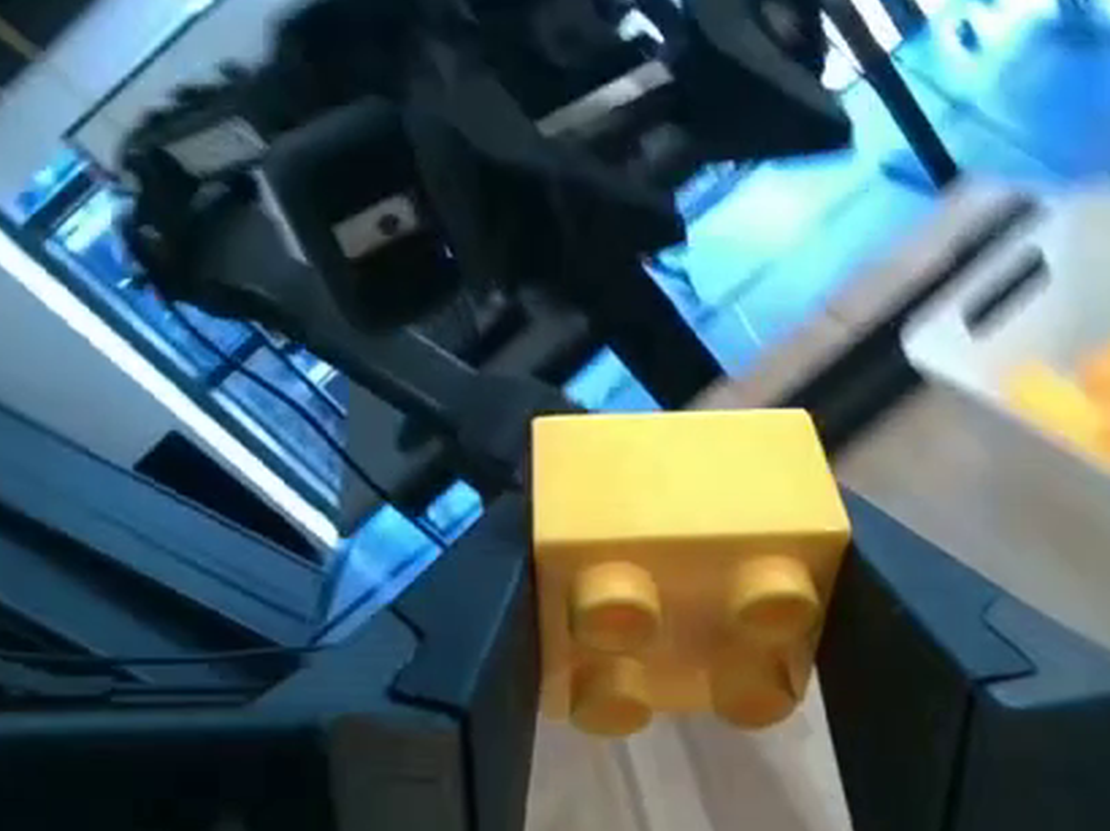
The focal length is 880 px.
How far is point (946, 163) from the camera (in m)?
2.602
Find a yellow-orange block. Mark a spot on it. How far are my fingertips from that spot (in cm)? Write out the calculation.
Where the fingertips would meet: at (666, 527), depth ≈ 10.9 cm
Yellow-orange block: at (689, 499), depth ≈ 9.3 cm
Forward = object depth − fingertip depth = 9.3 − 10.9 = -1.6 cm
Right of the fingertips ≈ 0.1 cm
Down from the fingertips ≈ -0.6 cm
Distance = √(forward² + right² + down²) = √((-1.6)² + 0.1² + (-0.6)²) = 1.7 cm
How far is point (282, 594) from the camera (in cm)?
313.9
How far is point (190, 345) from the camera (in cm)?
330.0
